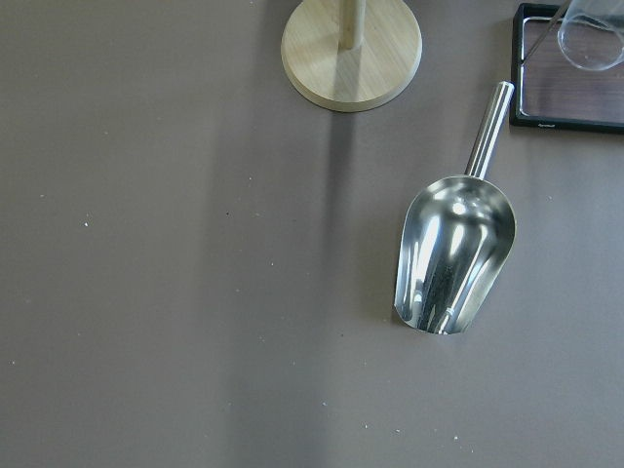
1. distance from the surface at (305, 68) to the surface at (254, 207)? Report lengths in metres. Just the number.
0.157
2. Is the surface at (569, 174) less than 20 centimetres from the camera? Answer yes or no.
no
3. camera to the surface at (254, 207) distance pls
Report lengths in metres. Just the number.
0.462
